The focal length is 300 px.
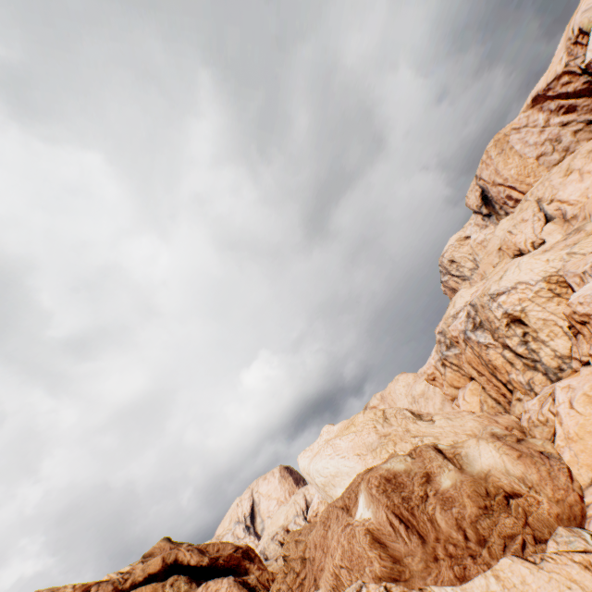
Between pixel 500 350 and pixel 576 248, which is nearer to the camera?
pixel 576 248

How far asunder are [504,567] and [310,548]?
13.1 m

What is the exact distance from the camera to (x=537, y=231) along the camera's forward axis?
4603 cm

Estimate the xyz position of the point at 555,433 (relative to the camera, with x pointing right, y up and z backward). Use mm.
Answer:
(21503, -11384, -24531)

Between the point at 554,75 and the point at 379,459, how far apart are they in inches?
3080

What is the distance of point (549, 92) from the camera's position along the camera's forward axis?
5994cm

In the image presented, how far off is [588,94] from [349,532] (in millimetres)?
82833

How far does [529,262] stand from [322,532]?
1452 inches

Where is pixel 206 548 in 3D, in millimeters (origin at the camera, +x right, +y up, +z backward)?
(-10687, -30177, -35438)

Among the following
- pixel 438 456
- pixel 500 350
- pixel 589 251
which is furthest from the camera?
pixel 500 350

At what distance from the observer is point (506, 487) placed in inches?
817

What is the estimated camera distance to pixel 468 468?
22.3 m

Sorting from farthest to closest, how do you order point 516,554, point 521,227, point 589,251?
1. point 521,227
2. point 589,251
3. point 516,554

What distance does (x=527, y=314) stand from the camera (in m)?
34.2

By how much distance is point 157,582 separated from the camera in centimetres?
2686

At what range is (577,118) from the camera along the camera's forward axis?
198 feet

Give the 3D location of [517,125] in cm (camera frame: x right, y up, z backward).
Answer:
(5370, 4137, -7175)

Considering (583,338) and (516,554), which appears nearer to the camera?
(516,554)

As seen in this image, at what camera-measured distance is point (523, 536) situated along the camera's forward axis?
1834 centimetres

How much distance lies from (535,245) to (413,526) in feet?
153

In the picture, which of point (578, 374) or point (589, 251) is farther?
point (589, 251)

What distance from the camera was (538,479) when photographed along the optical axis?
20.8 meters

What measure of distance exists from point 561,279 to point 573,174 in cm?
2005
